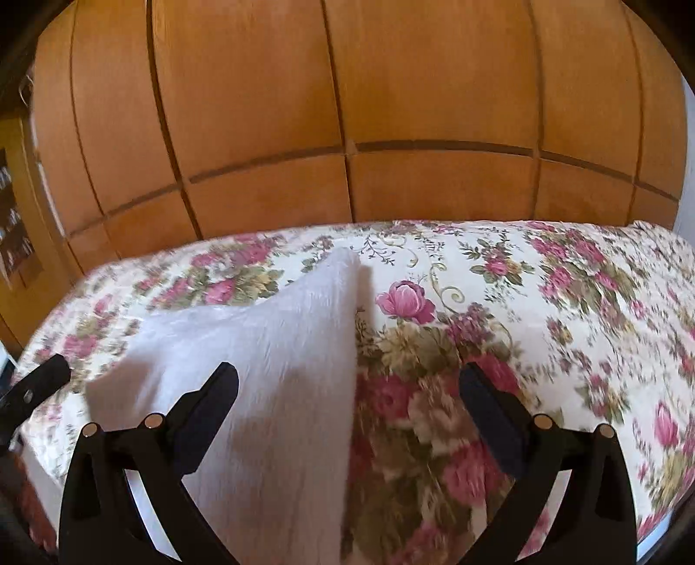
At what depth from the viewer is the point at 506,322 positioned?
254 mm

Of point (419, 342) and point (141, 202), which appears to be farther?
point (141, 202)

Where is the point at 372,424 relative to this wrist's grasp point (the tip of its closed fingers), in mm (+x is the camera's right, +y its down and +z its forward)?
(17, 70, 62)

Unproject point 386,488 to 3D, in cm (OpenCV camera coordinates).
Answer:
(2.6, 13.8, 14.6)

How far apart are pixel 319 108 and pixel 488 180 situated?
0.348m

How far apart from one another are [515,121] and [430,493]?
1.867ft

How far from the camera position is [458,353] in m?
0.236

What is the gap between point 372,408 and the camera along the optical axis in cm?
20.3

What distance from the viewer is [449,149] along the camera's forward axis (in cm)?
41.7

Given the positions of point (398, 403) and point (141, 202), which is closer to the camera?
point (398, 403)

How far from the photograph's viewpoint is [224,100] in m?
0.372

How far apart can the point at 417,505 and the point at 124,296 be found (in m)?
0.590

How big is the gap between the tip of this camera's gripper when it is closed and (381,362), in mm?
119

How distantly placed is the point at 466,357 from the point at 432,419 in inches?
2.88

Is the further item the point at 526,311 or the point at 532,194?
the point at 532,194

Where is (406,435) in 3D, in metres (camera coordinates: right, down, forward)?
(0.044, 0.111, 0.179)

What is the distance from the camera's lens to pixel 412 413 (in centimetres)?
19.4

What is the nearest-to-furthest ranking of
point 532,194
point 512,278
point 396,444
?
point 396,444, point 512,278, point 532,194

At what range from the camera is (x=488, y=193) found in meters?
0.461

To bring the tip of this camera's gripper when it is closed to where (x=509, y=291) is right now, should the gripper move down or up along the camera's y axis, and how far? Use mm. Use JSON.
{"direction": "up", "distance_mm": 34}

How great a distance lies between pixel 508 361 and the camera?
214 millimetres

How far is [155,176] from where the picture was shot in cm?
46.7

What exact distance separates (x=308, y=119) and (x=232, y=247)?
0.279 metres

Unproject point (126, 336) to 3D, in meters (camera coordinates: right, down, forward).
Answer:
(-0.356, 0.074, 0.311)

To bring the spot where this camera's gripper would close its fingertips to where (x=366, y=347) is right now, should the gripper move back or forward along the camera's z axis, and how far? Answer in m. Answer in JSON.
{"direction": "forward", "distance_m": 0.127}

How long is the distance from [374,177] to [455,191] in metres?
0.161

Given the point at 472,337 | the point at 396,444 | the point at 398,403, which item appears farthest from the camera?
the point at 472,337
